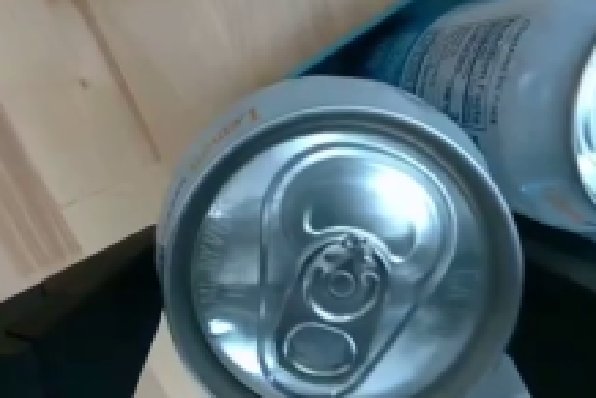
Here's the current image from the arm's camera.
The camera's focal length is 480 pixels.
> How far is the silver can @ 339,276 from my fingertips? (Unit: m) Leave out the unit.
0.03
